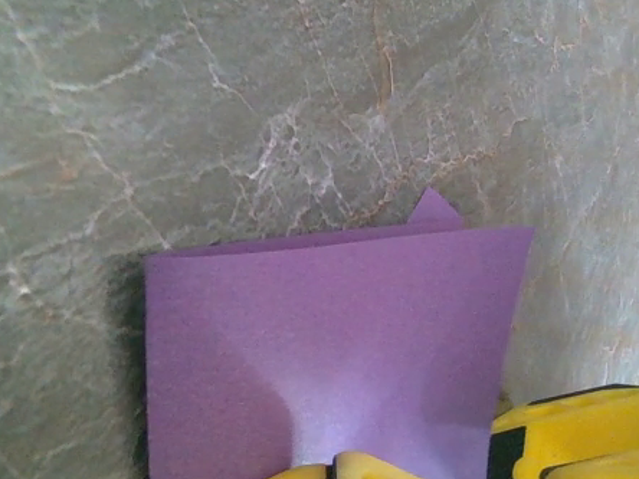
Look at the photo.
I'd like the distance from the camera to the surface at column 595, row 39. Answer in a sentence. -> The surface at column 595, row 39 appears at a camera distance of 230 mm.
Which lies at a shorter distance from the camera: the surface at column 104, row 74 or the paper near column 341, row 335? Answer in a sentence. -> Looking at the surface at column 104, row 74 and the paper near column 341, row 335, the camera sits closer to the surface at column 104, row 74.
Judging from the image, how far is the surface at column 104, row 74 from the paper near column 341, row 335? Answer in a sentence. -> A string stretched from the surface at column 104, row 74 to the paper near column 341, row 335 would measure 52 mm.
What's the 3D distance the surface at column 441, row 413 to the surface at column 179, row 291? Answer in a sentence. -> The surface at column 441, row 413 and the surface at column 179, row 291 are 70 mm apart.
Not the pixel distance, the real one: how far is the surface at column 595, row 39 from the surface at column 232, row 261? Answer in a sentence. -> The Euclidean distance from the surface at column 595, row 39 to the surface at column 232, row 261 measures 214 mm.
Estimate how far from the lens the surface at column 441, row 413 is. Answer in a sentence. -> Measured from the camera, the surface at column 441, row 413 is 117 mm away.
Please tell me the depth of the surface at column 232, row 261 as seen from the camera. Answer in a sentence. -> The camera sees the surface at column 232, row 261 at a depth of 77 mm.
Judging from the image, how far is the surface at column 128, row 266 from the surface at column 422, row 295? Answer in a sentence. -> The Euclidean distance from the surface at column 128, row 266 to the surface at column 422, row 295 measures 59 mm.
